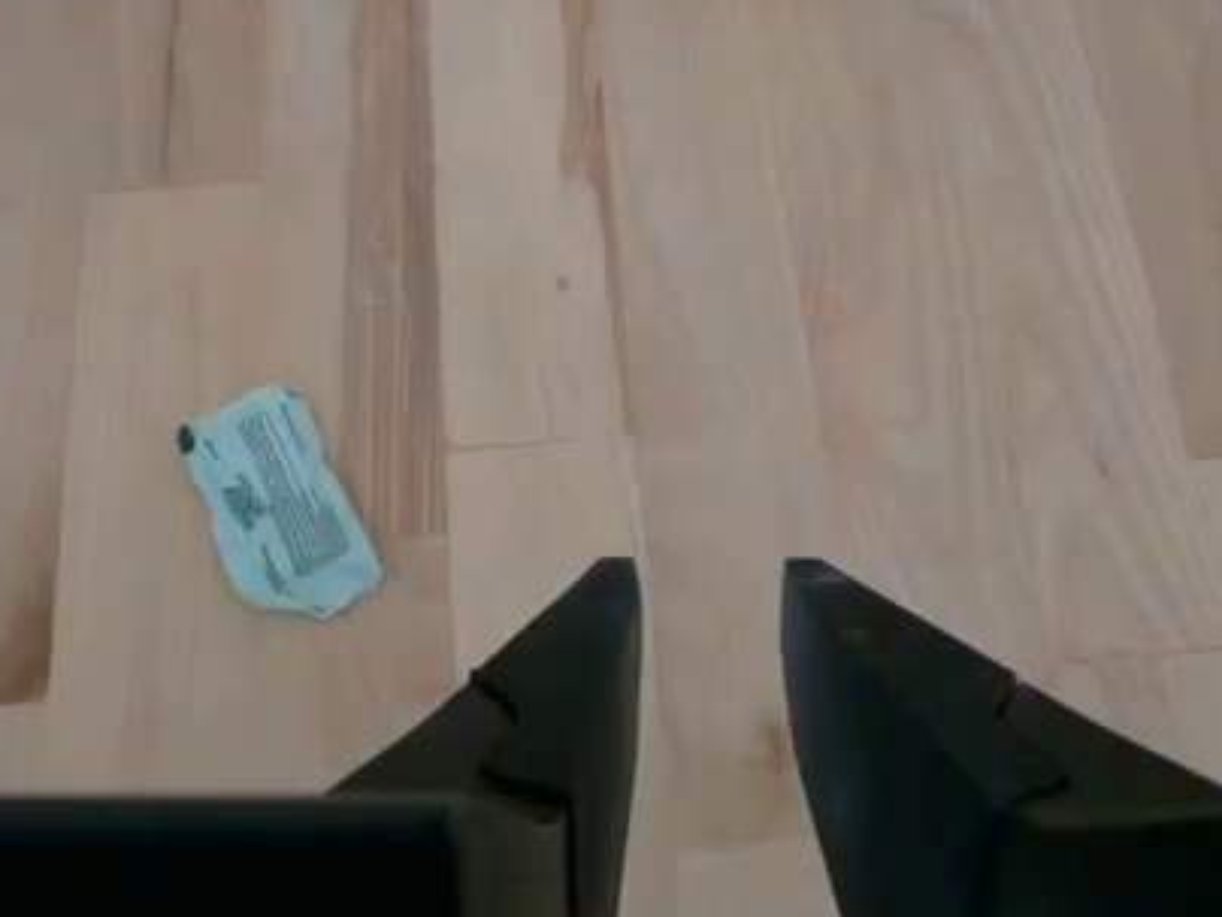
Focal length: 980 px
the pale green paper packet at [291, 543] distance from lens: 9.1 inches
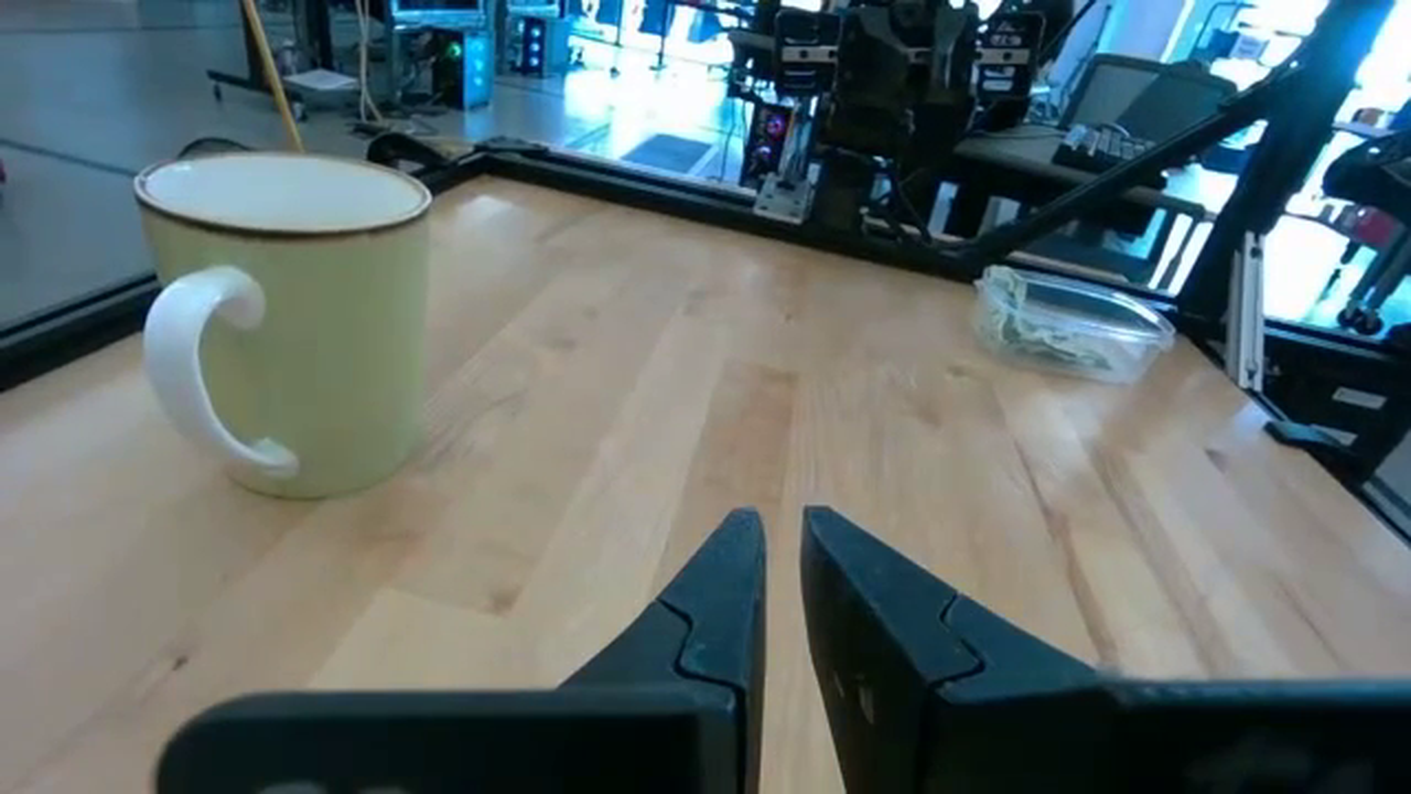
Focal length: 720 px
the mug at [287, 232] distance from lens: 9.3 inches
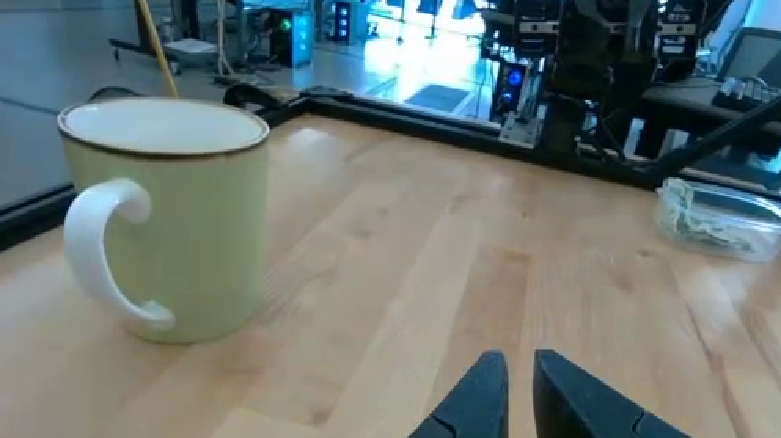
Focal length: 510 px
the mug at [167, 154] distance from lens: 9.3 inches
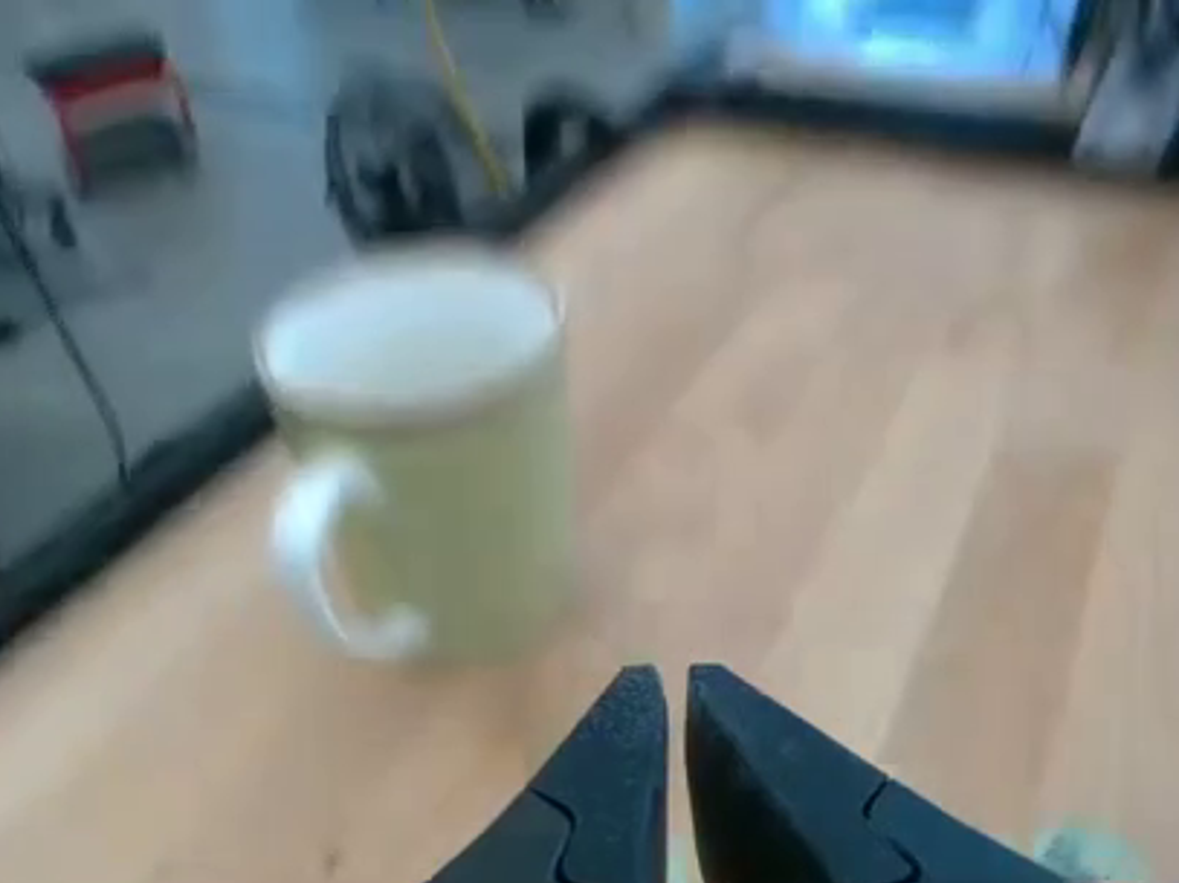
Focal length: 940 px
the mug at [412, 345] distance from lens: 12.1 inches
